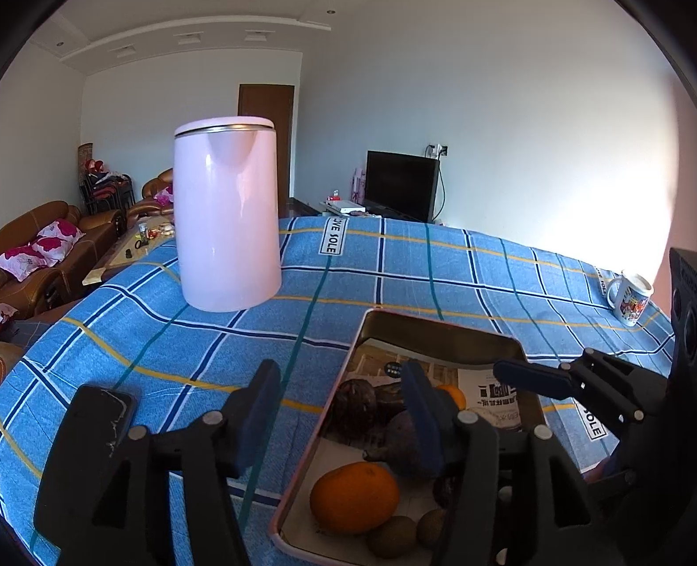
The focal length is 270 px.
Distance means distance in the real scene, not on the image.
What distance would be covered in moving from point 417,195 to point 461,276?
4.631 ft

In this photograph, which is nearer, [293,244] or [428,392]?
[428,392]

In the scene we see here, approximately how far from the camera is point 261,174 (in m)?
0.26

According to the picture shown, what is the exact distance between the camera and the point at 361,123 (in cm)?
232.2

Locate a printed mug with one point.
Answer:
(632, 299)

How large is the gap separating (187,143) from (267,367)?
239 mm

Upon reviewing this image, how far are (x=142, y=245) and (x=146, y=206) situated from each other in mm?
1660

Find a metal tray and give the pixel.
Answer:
(440, 324)

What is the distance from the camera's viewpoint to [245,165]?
238 millimetres

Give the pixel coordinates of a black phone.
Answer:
(100,418)

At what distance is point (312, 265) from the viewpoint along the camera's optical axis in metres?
0.40

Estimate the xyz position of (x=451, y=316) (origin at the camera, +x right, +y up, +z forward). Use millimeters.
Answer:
(129, -40, 317)

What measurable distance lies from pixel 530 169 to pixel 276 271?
4.665ft

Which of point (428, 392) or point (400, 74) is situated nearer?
point (428, 392)

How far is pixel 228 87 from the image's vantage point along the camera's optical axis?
292.3 centimetres

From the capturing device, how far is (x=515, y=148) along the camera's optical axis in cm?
112.7

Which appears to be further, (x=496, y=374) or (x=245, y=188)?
(x=245, y=188)

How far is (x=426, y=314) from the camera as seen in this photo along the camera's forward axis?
1.034 feet

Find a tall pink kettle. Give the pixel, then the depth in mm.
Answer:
(226, 216), 250 mm

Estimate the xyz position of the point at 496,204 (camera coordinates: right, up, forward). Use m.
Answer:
(0.849, 0.458, 1.341)

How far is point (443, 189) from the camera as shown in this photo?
1.57 metres
